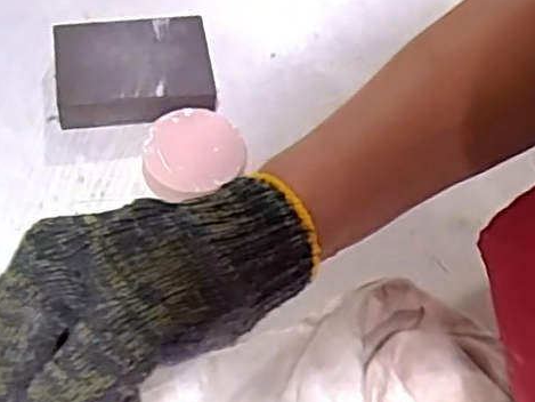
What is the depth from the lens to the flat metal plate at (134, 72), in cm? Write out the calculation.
Edges: (54, 78), (212, 66)
Real size parallel to the image plane ≈ 10.4 cm
Size in the image = √((212 − 54)² + (78 − 66)²) = 158 px
Focal length ≈ 780 px
Distance from the camera = focal length × real size / size in the image = 780 × 10.4 / 158 = 51.3 cm
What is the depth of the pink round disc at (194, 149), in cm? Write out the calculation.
Edges: (141, 155), (247, 155)
Real size parallel to the image plane ≈ 6.4 cm
Size in the image = 247 − 141 = 106 px
Distance from the camera = focal length × real size / size in the image = 780 × 6.4 / 106 = 47.1 cm
